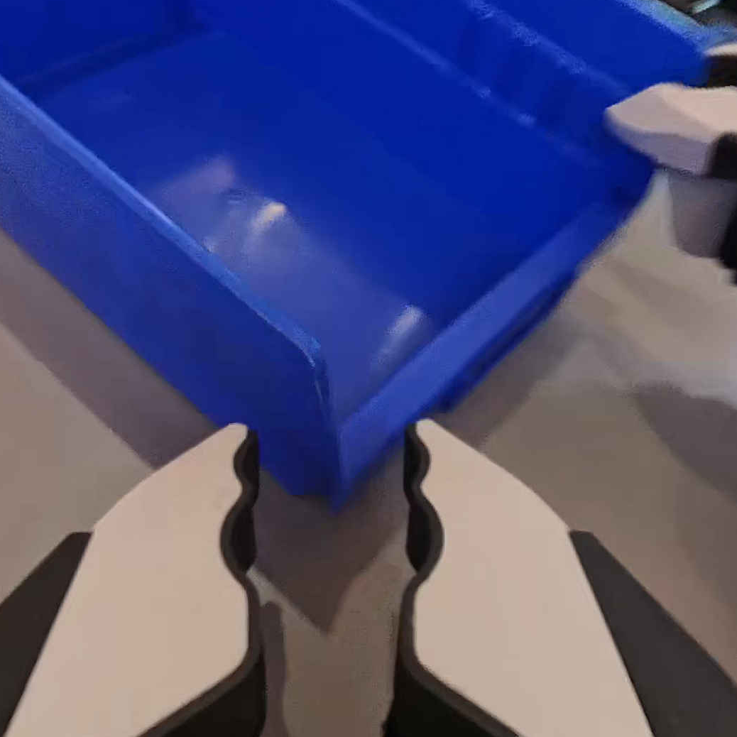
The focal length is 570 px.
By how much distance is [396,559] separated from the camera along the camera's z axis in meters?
0.202

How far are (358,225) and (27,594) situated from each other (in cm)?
25.2

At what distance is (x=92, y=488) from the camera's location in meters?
0.194

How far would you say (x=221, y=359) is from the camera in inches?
6.32

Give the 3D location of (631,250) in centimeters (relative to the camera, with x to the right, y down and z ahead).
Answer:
(14.1, -5.8, 33.6)

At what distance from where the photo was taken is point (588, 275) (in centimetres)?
31.6

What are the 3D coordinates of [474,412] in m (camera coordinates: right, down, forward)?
(0.045, 0.022, 0.249)

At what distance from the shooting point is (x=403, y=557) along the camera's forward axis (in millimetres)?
203

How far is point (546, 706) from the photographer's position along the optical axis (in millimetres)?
61

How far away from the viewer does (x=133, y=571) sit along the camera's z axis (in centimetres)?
7.9

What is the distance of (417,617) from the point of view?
0.240ft

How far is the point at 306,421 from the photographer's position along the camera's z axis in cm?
14.6

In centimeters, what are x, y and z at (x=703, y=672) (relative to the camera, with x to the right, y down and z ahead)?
(4.1, 3.8, 6.7)
